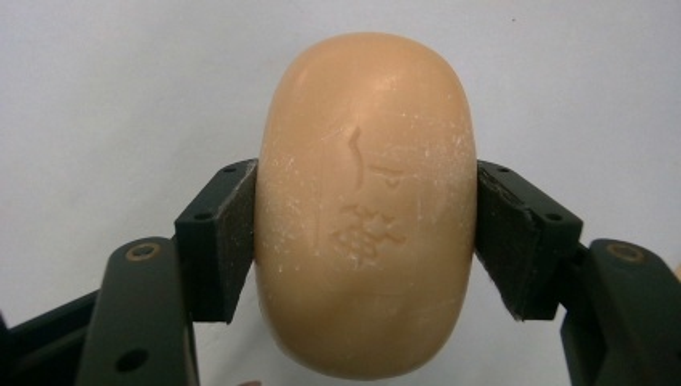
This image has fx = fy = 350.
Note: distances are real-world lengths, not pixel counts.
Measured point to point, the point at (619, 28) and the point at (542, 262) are 0.173m apart.
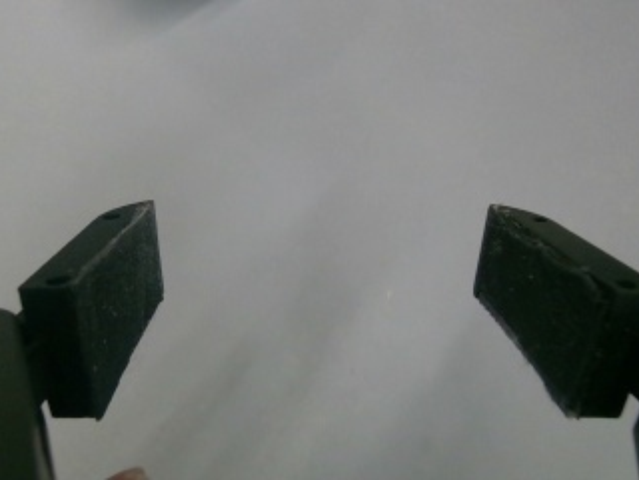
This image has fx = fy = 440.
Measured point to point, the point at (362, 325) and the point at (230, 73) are 0.142m apart.
